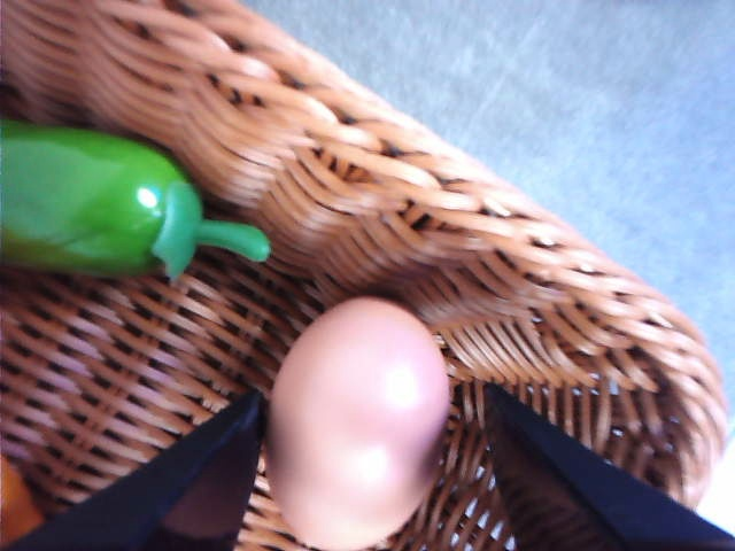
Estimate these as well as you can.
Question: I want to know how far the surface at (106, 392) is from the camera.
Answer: 14.0 centimeters

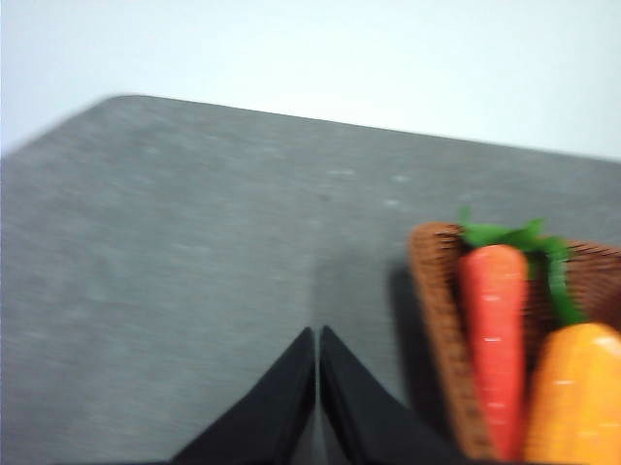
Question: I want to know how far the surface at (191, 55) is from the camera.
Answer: 68.5 centimeters

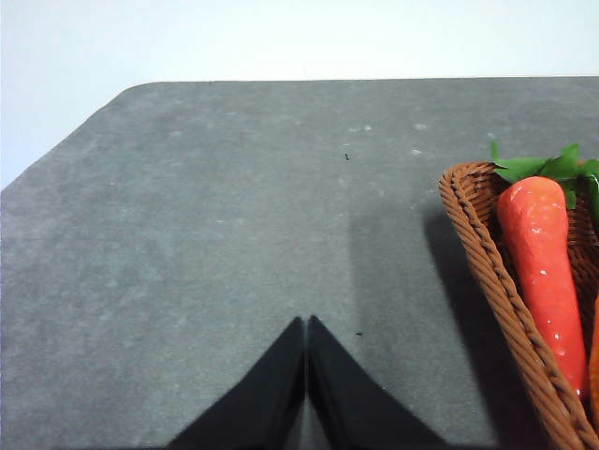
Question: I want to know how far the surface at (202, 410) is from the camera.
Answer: 23.2 centimeters

